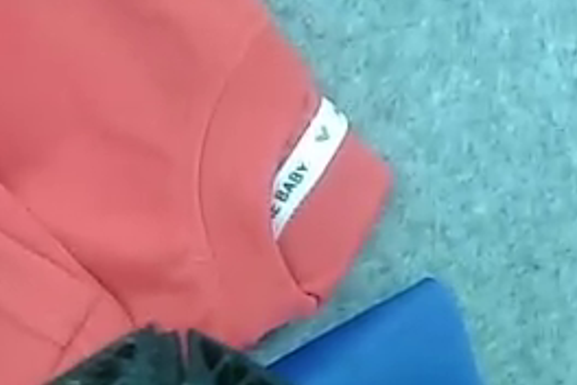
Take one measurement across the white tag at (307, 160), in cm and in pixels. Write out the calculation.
Actual span ≈ 3.5 cm
Edges: (271, 221), (337, 113)
Span in pixels = sqrt((337 - 271)^2 + (221 - 113)^2) = 127 px
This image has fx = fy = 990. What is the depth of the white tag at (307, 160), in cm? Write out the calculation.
Distance from the camera = focal length * actual span / span in pixels = 990 * 3.5 / 127 = 27.3 cm
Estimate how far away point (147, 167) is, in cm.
27.4
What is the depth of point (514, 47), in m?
0.317
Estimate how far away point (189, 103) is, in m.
0.267
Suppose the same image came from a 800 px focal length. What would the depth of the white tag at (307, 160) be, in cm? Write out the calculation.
Distance from the camera = focal length * actual span / span in pixels = 800 * 3.5 / 127 = 22.0 cm
